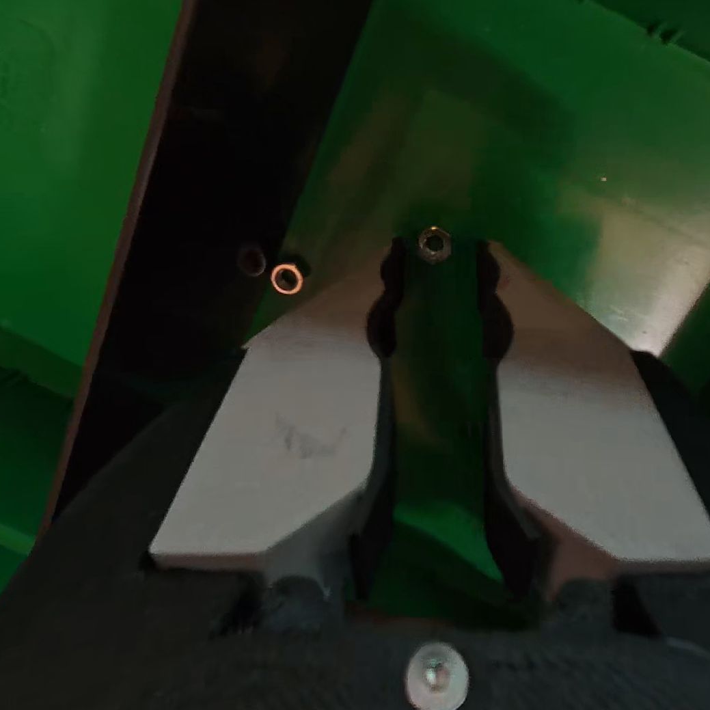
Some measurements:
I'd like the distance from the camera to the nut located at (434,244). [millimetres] 152 mm.
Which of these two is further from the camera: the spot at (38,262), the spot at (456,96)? The spot at (38,262).
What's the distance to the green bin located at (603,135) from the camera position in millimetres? 129 mm.
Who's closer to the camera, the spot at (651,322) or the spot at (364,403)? The spot at (364,403).
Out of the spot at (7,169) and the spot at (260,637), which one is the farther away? The spot at (7,169).
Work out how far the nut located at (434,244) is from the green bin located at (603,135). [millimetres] 54 mm.
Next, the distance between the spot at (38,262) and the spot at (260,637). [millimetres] 173 mm.
